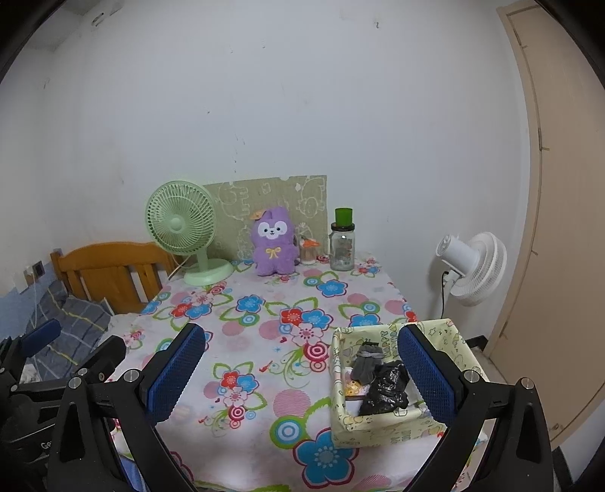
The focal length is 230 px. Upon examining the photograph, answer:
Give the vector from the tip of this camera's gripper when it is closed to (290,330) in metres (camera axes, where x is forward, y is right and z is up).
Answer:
(0.345, -0.022, -0.113)

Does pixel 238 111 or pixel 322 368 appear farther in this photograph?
pixel 238 111

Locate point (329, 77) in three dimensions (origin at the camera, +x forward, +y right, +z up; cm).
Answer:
(59.9, 9.7, 60.7)

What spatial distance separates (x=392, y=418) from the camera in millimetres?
182

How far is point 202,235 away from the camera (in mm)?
593

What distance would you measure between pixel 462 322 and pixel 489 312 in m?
0.217

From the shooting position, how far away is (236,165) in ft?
2.338

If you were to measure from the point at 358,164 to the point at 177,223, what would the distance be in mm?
592

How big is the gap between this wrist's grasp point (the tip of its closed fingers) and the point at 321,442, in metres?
0.240

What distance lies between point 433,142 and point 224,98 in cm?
76.0

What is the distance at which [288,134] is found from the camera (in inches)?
26.76

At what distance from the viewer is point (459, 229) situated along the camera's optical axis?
813mm

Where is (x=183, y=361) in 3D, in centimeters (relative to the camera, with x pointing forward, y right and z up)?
(8.3, -5.0, -4.3)

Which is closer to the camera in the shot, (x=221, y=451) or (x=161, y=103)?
(x=221, y=451)

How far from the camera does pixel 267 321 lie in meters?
0.507

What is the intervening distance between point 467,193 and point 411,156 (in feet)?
1.035

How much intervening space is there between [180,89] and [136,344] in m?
0.817

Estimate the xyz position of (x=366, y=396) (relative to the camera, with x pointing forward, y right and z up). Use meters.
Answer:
(0.253, 0.085, -0.174)

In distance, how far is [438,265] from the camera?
875 millimetres

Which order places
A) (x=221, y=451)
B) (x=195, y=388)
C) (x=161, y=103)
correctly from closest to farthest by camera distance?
(x=221, y=451)
(x=195, y=388)
(x=161, y=103)

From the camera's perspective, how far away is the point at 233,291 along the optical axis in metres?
0.632

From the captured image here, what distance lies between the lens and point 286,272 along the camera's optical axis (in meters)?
0.710

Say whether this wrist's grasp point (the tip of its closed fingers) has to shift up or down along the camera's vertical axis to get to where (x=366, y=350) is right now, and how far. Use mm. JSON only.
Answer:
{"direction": "down", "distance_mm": 91}

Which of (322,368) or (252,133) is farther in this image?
(252,133)

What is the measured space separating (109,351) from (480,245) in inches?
38.17

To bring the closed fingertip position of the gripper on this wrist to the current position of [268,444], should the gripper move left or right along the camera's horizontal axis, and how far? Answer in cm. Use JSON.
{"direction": "left", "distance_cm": 4.5}

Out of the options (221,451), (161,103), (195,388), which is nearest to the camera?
(221,451)
